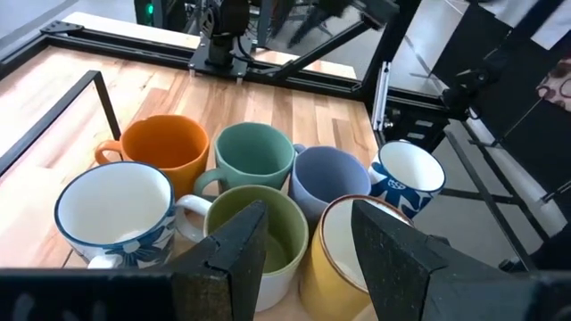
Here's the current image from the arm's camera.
[request] Which side of the image has the patterned mug at column 407, row 175 in it, left or right?
[reply] right
[request] Sweeping the smooth blue-grey ceramic mug at column 330, row 176 away from the orange mug at column 165, row 142 means moving it which way in the image, left or right?
[reply] right
[request] If the orange mug at column 165, row 142 were pushed sideways toward the image's nearest edge, would it go left or right?
[reply] left
